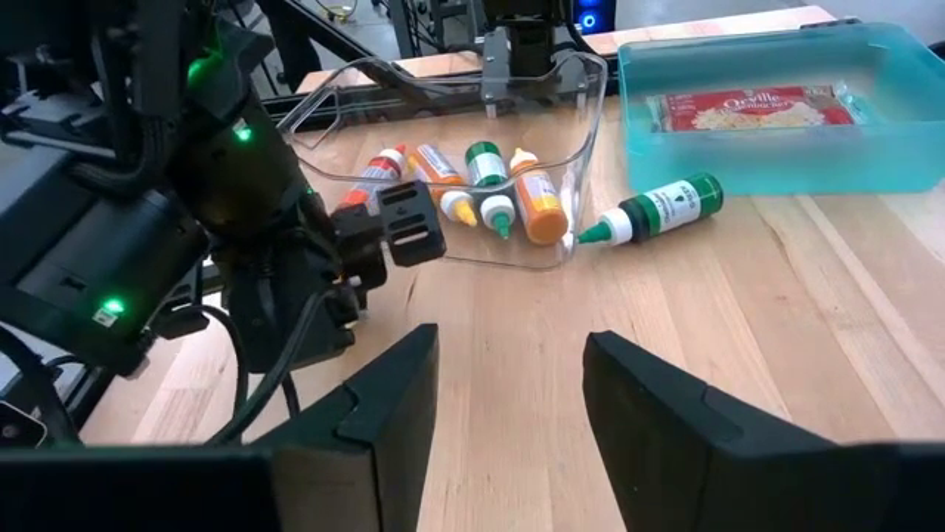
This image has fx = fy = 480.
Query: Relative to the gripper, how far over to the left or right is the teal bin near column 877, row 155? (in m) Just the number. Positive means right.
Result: 0.300
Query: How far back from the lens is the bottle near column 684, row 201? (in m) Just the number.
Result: 0.373
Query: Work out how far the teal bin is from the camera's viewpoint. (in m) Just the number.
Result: 0.364
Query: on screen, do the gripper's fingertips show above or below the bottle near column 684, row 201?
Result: below
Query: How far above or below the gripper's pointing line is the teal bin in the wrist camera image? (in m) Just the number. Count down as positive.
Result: -0.005
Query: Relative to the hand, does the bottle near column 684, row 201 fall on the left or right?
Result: right
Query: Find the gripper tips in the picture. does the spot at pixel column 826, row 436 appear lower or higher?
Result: lower
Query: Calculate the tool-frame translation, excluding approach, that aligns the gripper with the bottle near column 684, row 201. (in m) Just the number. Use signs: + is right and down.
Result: [0.155, 0.030]
